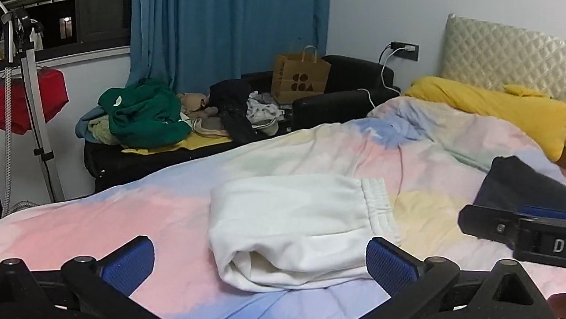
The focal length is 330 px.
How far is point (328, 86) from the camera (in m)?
2.13
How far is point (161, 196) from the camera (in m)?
0.73
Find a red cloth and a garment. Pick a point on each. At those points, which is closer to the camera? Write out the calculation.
Red cloth: pixel (53, 88), depth: about 123.7 cm
Garment: pixel (278, 232), depth: about 53.3 cm
Compare the depths: 53.3 < 123.7
Closer: garment
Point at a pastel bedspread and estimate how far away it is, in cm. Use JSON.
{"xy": [433, 152], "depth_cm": 91.3}
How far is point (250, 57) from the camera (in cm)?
210.2
